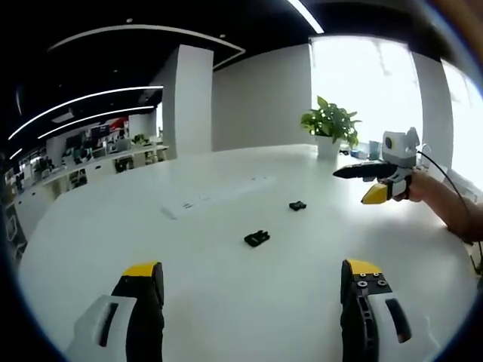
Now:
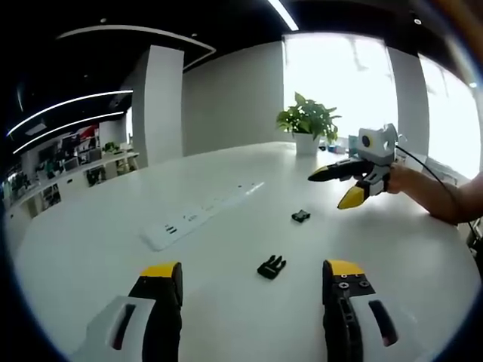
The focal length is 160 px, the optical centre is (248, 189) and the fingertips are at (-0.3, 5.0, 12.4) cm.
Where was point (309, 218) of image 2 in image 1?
[305, 209]
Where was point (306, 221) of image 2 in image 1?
[302, 211]
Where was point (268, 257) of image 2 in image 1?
[256, 231]
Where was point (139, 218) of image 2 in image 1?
[162, 196]
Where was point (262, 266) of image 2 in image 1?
[248, 236]
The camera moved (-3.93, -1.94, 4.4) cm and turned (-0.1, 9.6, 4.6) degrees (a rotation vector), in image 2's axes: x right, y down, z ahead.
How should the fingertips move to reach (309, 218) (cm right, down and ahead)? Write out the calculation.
Match in image 1: (305, 209)
Lens distortion: small
With the camera's turn undone = (305, 209) rotated by (0.1, -9.6, -4.6) degrees = (278, 204)
Parallax in x = 278 - 309 = -31 px
Pixels from centre = 278 - 248 = 30 px
Depth = (focal length * move right - pixels from centre * move ahead) / parallax = (160 * (-3.93) - 30 * 4.4) / (-31) = (-628.8 - 132) / (-31) = -760.8 / (-31) = 24.5 cm
Right of the camera ≈ 9.9 cm
Down from the camera ≈ 4.7 cm
From the fingertips = (right, down, depth) - fingertips = (9.9, 4.7, 24.5) - (-0.3, 5.0, 12.4) = (10.2, -0.3, 12.1) cm
Between the fingers? no
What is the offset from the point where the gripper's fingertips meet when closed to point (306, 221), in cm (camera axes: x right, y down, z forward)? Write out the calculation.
Match in image 1: (302, 211)
Lens distortion: small
With the camera's turn undone = (302, 211) rotated by (0.1, -9.6, -4.6) degrees = (275, 207)
Parallax in x = 275 - 306 = -31 px
Pixels from centre = 275 - 248 = 27 px
Depth = (focal length * move right - pixels from centre * move ahead) / parallax = (160 * (-3.93) - 27 * 4.4) / (-31) = (-628.8 - 118.8) / (-31) = -747.6 / (-31) = 24.1 cm
Right of the camera ≈ 9.3 cm
Down from the camera ≈ 5.1 cm
From the fingertips = (right, down, depth) - fingertips = (9.3, 5.1, 24.1) - (-0.3, 5.0, 12.4) = (9.6, 0.1, 11.7) cm
Between the fingers? no
